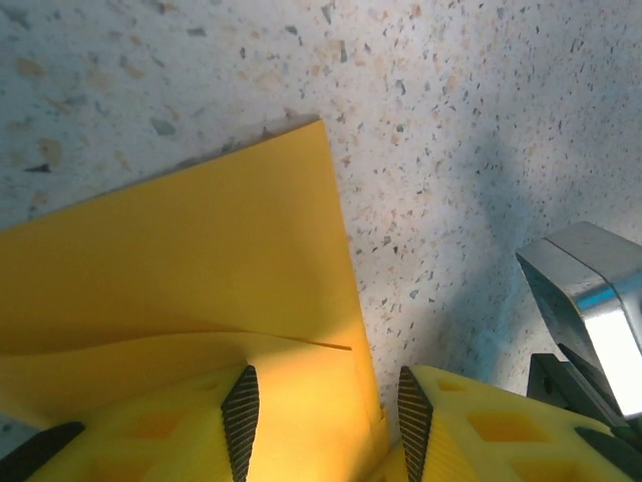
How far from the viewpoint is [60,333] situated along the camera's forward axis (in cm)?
6.5

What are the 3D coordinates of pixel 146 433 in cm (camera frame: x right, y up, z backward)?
(-2.9, -3.2, -6.5)

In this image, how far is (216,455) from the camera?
0.227ft

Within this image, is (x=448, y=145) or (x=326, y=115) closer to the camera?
(x=326, y=115)

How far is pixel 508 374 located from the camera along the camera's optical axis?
205mm

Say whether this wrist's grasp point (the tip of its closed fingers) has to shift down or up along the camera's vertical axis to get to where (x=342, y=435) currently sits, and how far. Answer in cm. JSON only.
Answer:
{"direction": "down", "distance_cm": 2.6}

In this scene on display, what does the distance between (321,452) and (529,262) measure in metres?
0.084

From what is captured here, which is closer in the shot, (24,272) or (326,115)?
(24,272)

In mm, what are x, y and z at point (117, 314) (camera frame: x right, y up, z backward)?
(-37, -13, -70)

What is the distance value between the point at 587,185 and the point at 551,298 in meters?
0.141

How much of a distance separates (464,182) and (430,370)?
7.5 cm

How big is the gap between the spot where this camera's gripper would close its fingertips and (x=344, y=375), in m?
0.022

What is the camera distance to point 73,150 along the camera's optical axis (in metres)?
0.061

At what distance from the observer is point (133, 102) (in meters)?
0.065

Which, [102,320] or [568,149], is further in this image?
[568,149]

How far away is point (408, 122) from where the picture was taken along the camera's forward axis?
109 mm

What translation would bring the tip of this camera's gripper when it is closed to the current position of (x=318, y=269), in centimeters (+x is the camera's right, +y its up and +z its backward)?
(-0.2, 2.7, -0.6)

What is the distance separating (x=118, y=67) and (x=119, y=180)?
0.059 feet

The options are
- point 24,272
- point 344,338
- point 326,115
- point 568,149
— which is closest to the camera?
point 24,272

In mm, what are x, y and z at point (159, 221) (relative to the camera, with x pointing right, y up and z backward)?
(-30, 4, -72)

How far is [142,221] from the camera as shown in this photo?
0.230 feet

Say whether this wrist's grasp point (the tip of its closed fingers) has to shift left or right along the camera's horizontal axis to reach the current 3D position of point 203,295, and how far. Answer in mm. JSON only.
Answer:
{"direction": "left", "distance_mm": 25}

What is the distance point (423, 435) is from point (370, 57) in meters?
0.086

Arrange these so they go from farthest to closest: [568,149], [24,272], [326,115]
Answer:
[568,149] → [326,115] → [24,272]

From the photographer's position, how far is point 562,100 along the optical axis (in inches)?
6.66

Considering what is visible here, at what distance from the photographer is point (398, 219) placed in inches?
4.59

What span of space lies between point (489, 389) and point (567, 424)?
0.014m
